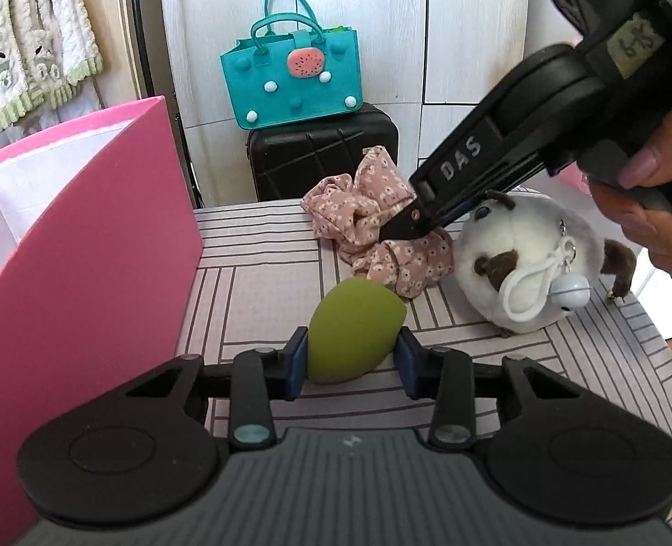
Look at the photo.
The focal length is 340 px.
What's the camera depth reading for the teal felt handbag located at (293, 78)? 0.649 meters.
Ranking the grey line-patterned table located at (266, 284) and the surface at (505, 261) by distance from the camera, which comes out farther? The grey line-patterned table located at (266, 284).
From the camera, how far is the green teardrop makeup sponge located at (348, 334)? 0.142 meters.
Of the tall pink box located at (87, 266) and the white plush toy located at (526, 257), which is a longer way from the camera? The white plush toy.
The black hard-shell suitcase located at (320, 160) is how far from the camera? 0.747 meters.
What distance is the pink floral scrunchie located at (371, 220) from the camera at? 0.195 meters.
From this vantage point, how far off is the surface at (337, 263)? 0.217 meters.
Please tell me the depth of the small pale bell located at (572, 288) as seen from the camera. 0.122 meters.
